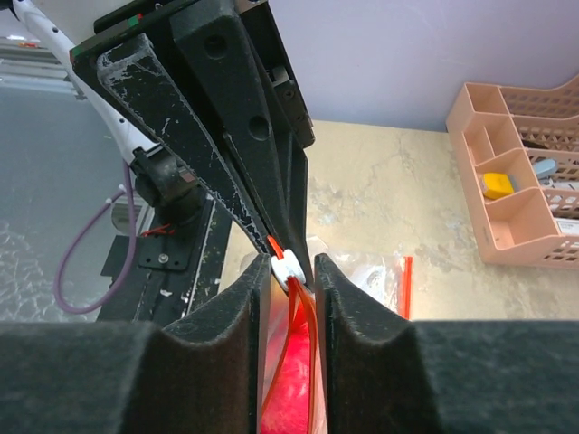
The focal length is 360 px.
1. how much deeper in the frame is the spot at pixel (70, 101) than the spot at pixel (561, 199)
153 millimeters
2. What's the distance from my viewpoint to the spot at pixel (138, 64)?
116 millimeters
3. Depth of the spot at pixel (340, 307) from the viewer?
87 millimeters
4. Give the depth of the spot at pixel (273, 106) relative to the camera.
158 millimeters
